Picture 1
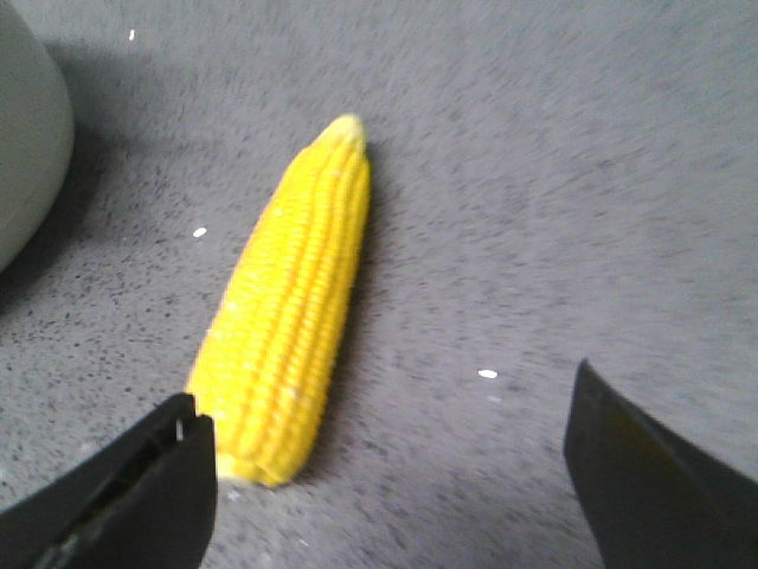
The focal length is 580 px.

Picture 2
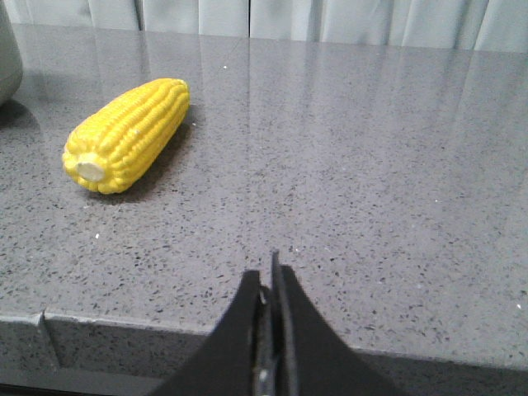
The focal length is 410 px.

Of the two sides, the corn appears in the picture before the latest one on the left.
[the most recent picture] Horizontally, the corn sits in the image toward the left.
